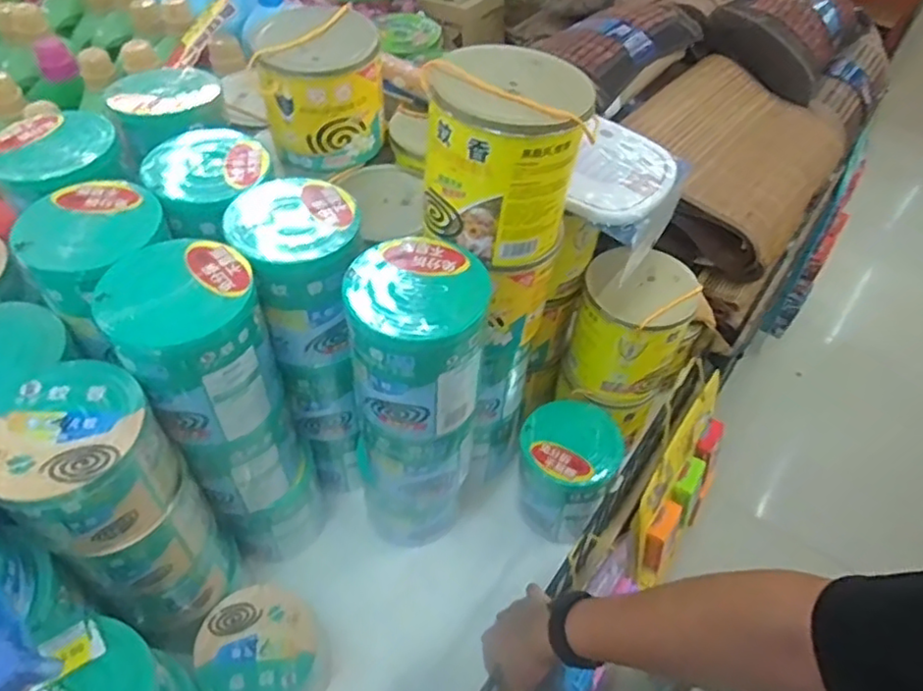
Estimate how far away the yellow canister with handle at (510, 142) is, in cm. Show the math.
Opposite edges: (510, 45), (510, 267)
True size ≈ 21.4 cm
Size in pixels = 267 − 45 = 222 px
Focal length ≈ 650 px
Depth = focal length × true size ÷ size in pixels = 650 × 21.4 ÷ 222 = 62.7 cm
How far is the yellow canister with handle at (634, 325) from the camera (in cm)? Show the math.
Opposite edges: (654, 249), (612, 406)
True size ≈ 22.3 cm
Size in pixels = √((654 − 612)² + (406 − 249)²) = 163 px
Depth = focal length × true size ÷ size in pixels = 650 × 22.3 ÷ 163 = 88.9 cm
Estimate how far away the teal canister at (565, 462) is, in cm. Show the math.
Opposite edges: (571, 399), (571, 543)
True size ≈ 20.2 cm
Size in pixels = 543 − 399 = 144 px
Depth = focal length × true size ÷ size in pixels = 650 × 20.2 ÷ 144 = 91.2 cm
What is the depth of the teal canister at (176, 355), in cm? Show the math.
Opposite edges: (158, 242), (213, 445)
True size ≈ 21.2 cm
Size in pixels = √((213 − 158)² + (445 − 242)²) = 210 px
Depth = focal length × true size ÷ size in pixels = 650 × 21.2 ÷ 210 = 65.6 cm
